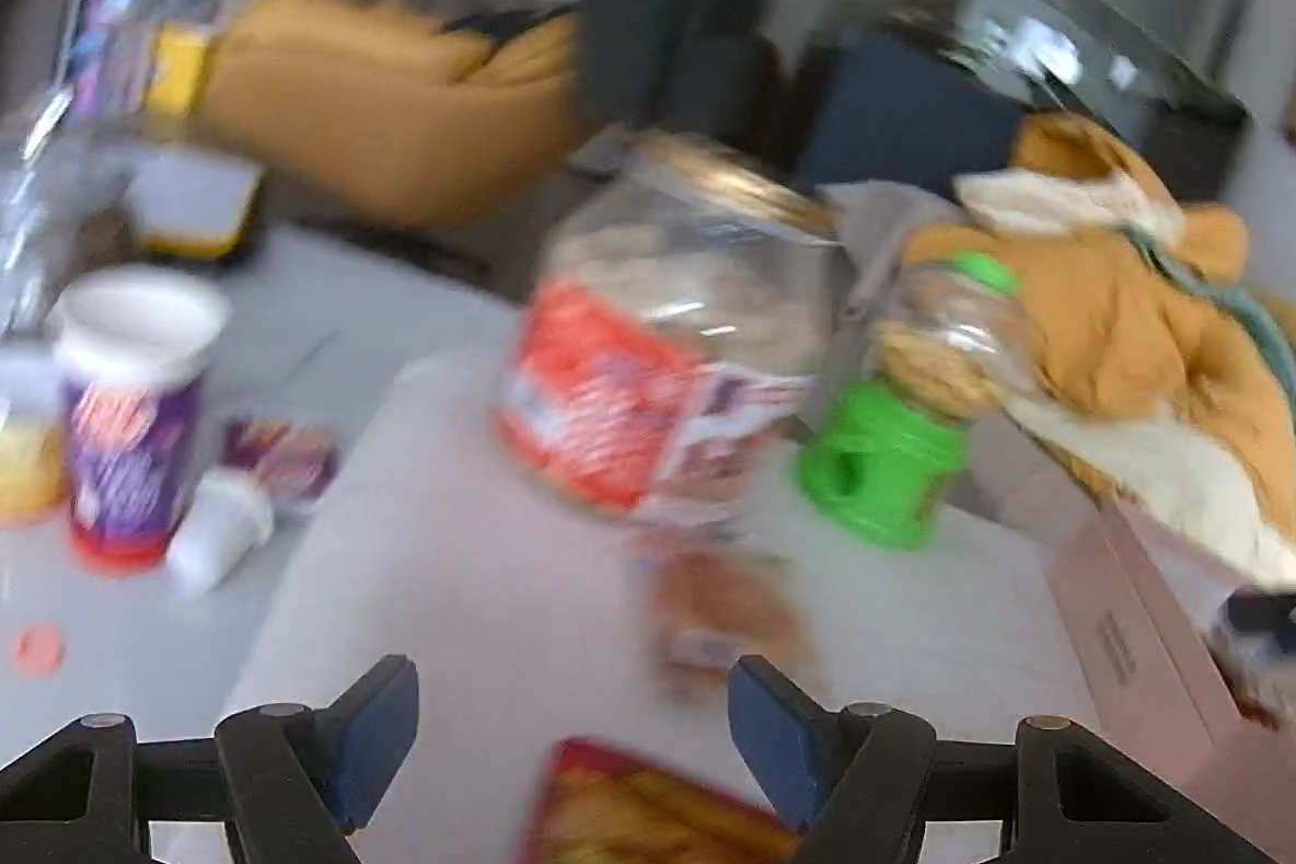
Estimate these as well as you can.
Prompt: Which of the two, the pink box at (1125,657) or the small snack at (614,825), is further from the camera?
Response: The pink box.

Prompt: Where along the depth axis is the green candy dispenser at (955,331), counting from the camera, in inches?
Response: 14.0 inches.

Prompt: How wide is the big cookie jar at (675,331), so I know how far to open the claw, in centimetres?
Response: 11.4 centimetres.

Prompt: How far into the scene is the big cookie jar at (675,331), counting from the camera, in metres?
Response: 0.288 metres.

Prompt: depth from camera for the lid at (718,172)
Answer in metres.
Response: 0.281 metres.

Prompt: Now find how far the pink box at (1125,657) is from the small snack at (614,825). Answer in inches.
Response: 11.3 inches.

